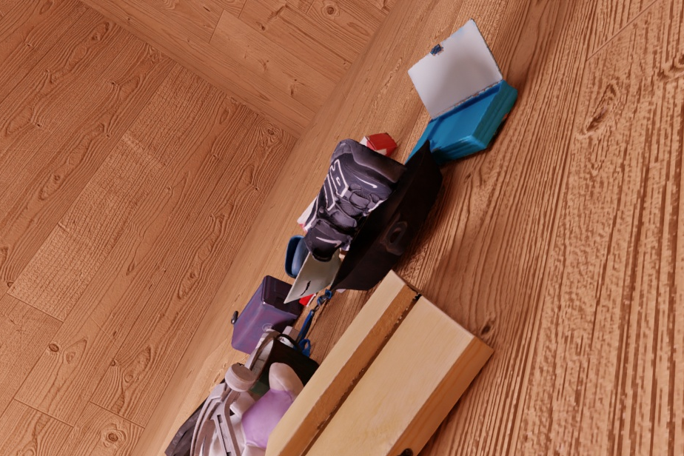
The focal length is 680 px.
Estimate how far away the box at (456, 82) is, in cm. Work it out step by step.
Opposite edges: (467, 21), (467, 156)
Real size parallel to the image plane ≈ 18.9 cm
Apparent size = 156 - 21 = 135 px
Depth = focal length * real size / apparent size = 680 * 18.9 / 135 = 95.2 cm
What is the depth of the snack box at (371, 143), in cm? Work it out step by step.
Opposite edges: (297, 223), (395, 171)
Real size parallel to the image plane ≈ 22.4 cm
Apparent size = sqrt((395 - 297)^2 + (223 - 171)^2) = 111 px
Depth = focal length * real size / apparent size = 680 * 22.4 / 111 = 137.2 cm
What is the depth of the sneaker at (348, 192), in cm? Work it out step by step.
Opposite edges: (374, 150), (319, 260)
Real size parallel to the image plane ≈ 17.1 cm
Apparent size = sqrt((374 - 319)^2 + (260 - 150)^2) = 123 px
Depth = focal length * real size / apparent size = 680 * 17.1 / 123 = 94.5 cm
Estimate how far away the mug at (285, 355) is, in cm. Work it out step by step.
Opposite edges: (297, 342), (257, 397)
Real size parallel to the image plane ≈ 10.0 cm
Apparent size = sqrt((297 - 257)^2 + (397 - 342)^2) = 68 px
Depth = focal length * real size / apparent size = 680 * 10.0 / 68 = 100.0 cm
